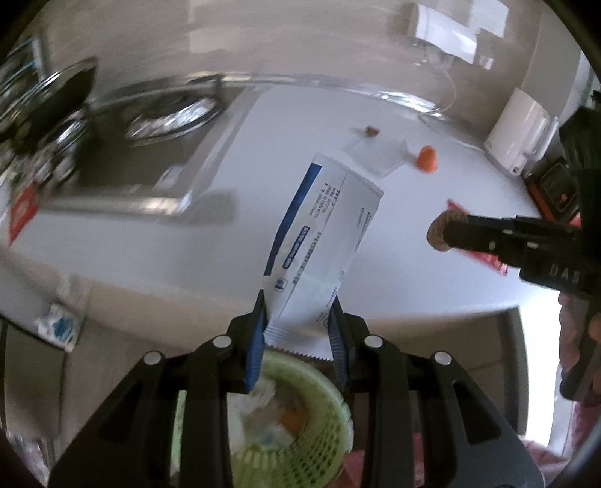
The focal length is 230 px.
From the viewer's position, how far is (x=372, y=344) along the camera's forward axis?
7.4cm

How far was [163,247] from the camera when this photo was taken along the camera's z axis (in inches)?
8.11

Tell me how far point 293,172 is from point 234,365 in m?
0.256

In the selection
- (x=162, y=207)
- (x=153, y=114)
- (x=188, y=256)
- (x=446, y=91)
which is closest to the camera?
(x=188, y=256)

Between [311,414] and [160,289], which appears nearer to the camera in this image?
[160,289]

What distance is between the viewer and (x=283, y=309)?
0.326 ft

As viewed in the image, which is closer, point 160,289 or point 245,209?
point 160,289

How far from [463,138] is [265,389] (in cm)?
82.6

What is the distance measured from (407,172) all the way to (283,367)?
0.353 meters

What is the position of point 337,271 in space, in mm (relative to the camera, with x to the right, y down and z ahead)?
(20, 14, 113)

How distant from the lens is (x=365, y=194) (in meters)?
0.129

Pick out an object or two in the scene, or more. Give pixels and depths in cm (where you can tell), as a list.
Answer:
- gas hob (169,120): 31.3 cm
- cable (454,94)
- white kettle (518,128)
- green basket bin (331,405): 27.8 cm

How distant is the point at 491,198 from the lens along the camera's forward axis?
333 millimetres

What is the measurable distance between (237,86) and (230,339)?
1.925 feet

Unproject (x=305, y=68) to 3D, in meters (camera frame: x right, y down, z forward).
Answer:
(0.025, -0.469, 0.488)

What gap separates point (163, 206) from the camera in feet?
0.751

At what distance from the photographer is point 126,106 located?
42.6cm

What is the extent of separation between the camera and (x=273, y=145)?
1.053 ft
